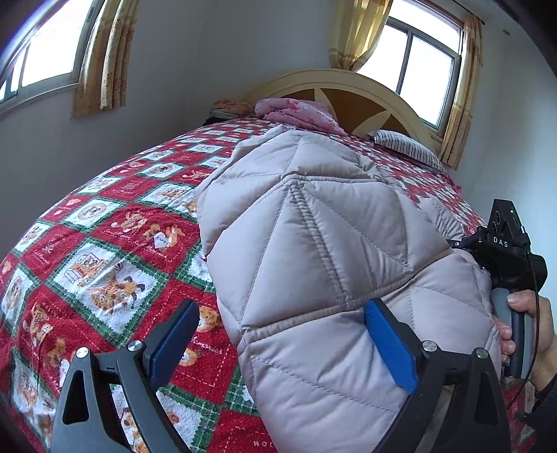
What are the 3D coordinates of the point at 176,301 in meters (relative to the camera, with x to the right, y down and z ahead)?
(-0.082, 0.051, 0.154)

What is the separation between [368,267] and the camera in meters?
0.117

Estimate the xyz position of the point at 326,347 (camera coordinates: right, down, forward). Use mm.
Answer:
(21, 48, 85)

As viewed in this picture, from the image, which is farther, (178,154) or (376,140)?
(376,140)

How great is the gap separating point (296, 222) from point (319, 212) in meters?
0.016

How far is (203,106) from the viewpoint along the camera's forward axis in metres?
1.404

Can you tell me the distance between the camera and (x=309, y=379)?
76mm

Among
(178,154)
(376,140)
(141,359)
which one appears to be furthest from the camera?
(376,140)

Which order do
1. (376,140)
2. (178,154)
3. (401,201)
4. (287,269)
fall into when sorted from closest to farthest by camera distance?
(287,269)
(401,201)
(178,154)
(376,140)

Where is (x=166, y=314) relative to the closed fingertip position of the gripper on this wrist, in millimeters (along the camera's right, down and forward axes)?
(-87, 24, 12)

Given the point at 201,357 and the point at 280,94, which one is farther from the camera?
the point at 280,94

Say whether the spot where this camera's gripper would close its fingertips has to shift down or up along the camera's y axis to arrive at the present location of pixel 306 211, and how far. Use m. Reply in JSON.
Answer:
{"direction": "up", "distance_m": 0.049}

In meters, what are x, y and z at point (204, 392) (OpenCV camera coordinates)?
(-0.047, 0.098, 0.106)

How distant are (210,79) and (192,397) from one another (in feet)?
6.031

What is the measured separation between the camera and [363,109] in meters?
1.254

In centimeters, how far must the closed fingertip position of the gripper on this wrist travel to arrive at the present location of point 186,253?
11.6

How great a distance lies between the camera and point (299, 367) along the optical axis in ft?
0.262

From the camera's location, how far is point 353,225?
12.5 cm

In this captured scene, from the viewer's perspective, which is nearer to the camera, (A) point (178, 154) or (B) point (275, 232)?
(B) point (275, 232)

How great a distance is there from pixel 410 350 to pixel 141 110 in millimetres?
1462

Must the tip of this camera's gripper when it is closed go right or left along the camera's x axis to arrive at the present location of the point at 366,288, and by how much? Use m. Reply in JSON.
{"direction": "right", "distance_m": 0.050}

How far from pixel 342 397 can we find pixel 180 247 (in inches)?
7.56

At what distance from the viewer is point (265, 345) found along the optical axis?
88 mm

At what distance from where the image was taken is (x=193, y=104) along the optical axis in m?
1.393

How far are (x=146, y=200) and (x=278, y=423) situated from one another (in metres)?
0.296

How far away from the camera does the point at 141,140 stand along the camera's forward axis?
103.4cm

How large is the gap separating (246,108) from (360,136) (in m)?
0.847
